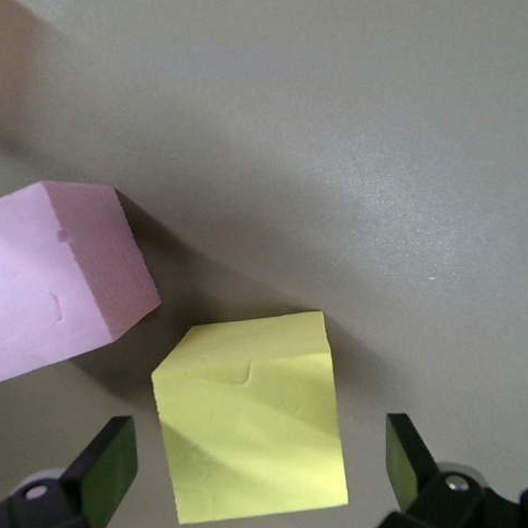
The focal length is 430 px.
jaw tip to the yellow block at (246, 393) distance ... 1.0 inches
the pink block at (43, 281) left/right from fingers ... left 2.9 inches
